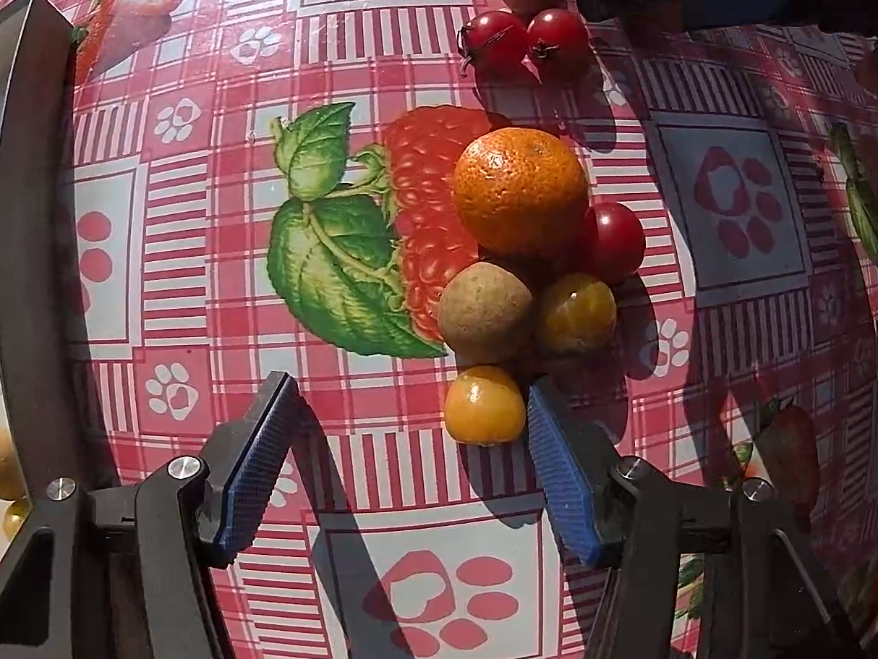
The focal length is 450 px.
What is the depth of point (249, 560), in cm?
11.2
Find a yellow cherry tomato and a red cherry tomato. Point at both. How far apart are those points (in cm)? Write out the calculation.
Yellow cherry tomato: pixel (578, 310), depth ≈ 10.7 cm
Red cherry tomato: pixel (495, 42), depth ≈ 12.6 cm
Gap across the image ≈ 8.3 cm
Depth gap = 12.6 − 10.7 = 1.9 cm
Total distance = √(gap across the image² + depth gap²) = √(8.3² + 1.9²) = 8.5 cm
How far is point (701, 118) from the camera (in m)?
0.140
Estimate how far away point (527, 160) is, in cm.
10.2
